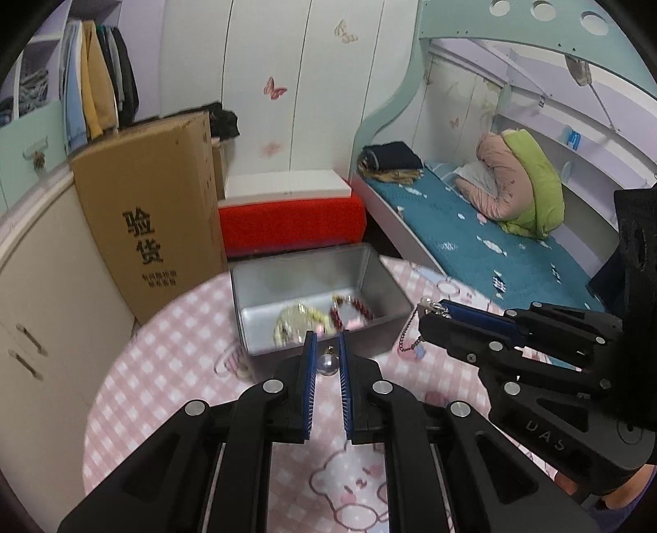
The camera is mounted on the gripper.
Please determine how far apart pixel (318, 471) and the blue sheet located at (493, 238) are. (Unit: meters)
1.257 meters

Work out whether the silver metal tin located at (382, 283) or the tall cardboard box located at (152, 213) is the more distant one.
the tall cardboard box

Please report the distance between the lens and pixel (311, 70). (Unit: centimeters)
102.5 centimeters

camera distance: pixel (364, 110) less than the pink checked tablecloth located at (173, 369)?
no

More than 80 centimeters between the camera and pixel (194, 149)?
no

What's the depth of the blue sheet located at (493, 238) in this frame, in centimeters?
105.7 centimeters

